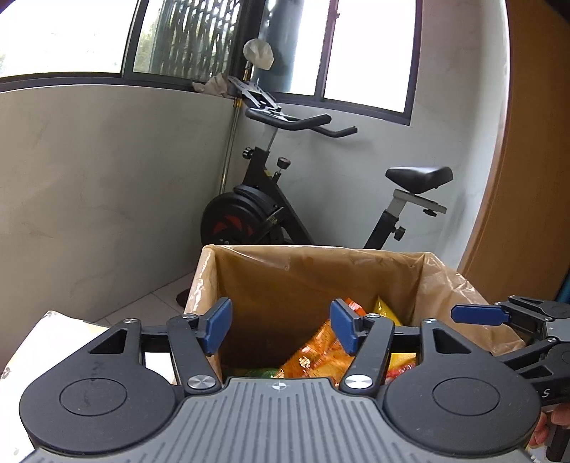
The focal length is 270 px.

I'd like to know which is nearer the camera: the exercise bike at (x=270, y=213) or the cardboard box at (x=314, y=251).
the cardboard box
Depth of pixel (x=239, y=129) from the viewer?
142.7 centimetres
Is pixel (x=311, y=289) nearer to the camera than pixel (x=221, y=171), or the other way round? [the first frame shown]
pixel (x=311, y=289)
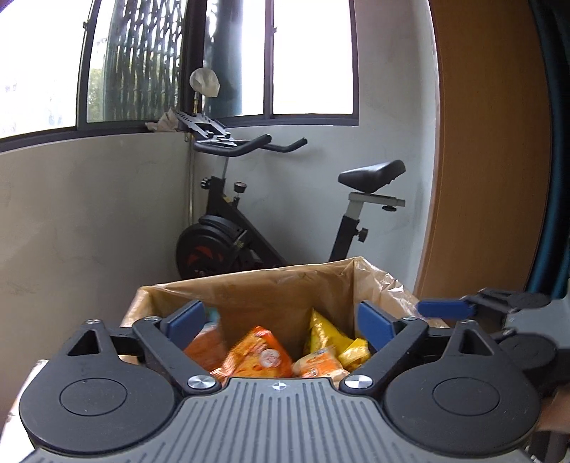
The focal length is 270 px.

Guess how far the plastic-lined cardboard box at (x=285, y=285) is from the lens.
34.9 centimetres
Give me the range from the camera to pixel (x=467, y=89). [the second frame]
41.6 centimetres
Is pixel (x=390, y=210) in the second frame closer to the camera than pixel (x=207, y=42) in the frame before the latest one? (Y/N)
Y
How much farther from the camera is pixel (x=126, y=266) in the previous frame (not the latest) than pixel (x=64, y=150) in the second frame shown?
34.2 centimetres
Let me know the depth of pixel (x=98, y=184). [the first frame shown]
87.6 centimetres
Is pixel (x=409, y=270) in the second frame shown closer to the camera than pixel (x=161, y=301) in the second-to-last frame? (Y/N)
Y
